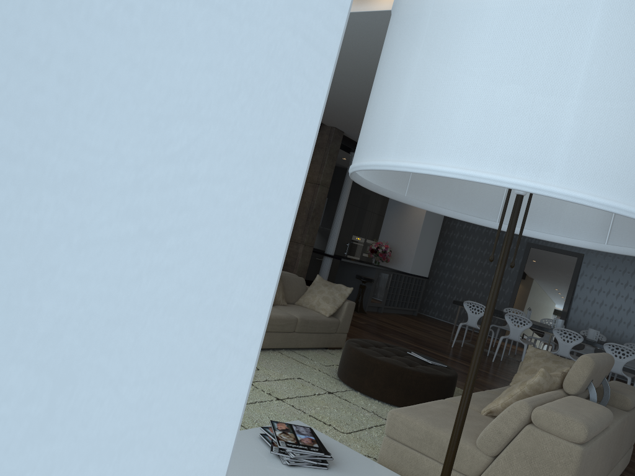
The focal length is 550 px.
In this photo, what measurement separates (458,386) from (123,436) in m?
6.31

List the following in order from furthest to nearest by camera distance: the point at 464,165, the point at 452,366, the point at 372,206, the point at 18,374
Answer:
the point at 372,206 → the point at 452,366 → the point at 464,165 → the point at 18,374

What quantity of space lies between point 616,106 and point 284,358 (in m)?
4.66

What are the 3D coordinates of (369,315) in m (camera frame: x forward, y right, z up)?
(10.47, 1.00, -1.48)

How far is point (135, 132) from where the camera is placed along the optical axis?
20 centimetres

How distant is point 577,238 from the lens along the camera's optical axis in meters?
1.36

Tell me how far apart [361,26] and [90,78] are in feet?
15.5

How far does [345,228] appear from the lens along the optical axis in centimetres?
1374

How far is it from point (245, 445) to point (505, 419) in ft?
4.24

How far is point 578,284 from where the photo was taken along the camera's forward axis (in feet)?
38.3

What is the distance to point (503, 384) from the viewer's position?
274 inches

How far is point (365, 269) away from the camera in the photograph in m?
11.1

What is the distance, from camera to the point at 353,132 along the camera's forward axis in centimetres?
894

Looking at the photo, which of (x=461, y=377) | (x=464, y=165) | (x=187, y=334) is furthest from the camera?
(x=461, y=377)

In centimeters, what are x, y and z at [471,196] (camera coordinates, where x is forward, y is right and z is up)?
(146, 41, 11)

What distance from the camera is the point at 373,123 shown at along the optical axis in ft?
3.31

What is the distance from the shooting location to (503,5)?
2.72 feet

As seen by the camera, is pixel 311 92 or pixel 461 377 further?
pixel 461 377

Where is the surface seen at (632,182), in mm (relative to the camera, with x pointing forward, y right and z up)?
(772, 443, 78)

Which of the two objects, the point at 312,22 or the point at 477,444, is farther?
the point at 477,444

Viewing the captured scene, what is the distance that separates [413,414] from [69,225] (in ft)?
10.3

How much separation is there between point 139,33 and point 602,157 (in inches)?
29.1

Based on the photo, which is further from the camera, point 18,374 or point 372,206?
point 372,206
